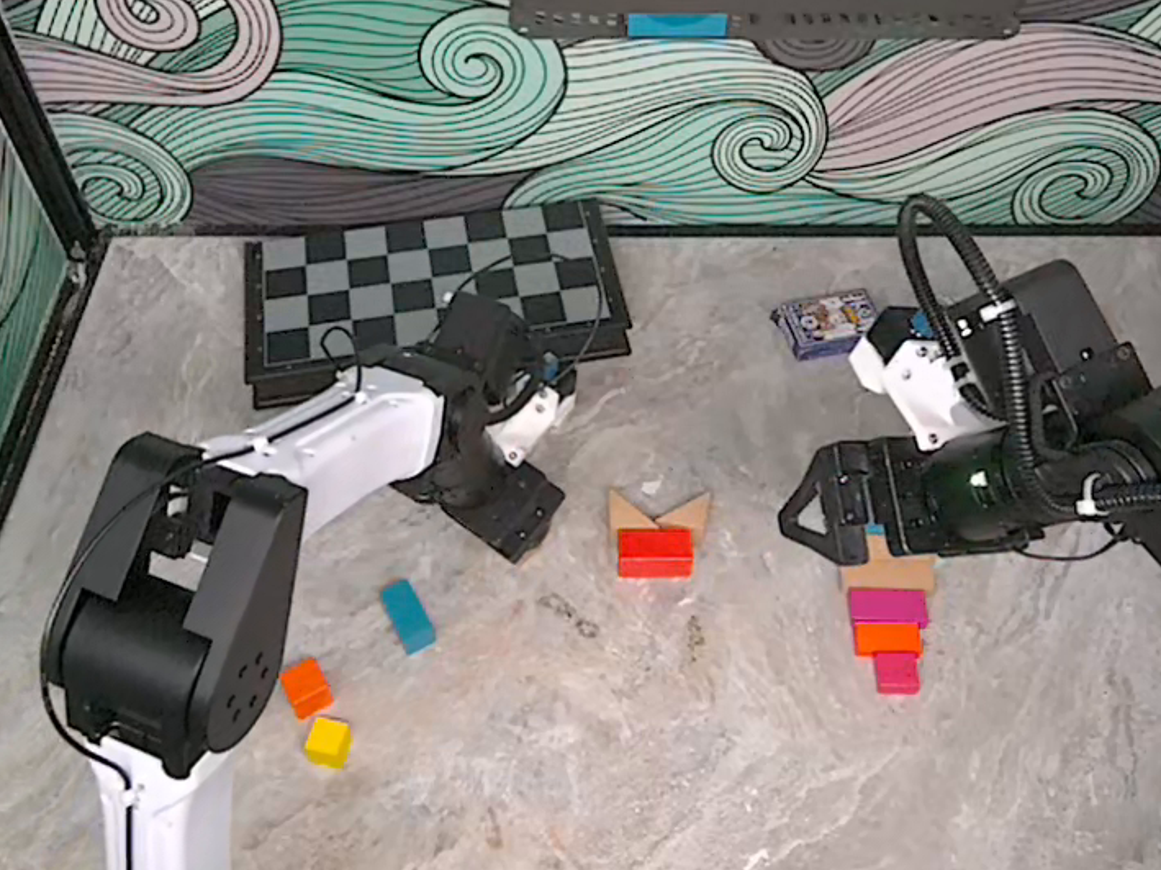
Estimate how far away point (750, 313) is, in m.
1.17
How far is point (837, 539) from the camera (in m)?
0.65
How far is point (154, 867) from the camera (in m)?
0.58
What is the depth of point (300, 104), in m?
1.17
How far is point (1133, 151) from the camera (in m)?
1.21
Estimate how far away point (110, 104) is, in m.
1.17
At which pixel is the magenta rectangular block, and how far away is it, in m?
(883, 603), 0.957 m
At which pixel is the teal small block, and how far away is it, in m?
(415, 626), 0.940 m
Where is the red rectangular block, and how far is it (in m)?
(642, 552), 0.983 m
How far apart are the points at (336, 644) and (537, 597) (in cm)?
16.5
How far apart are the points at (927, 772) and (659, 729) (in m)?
0.20
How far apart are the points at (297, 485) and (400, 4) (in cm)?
64.3
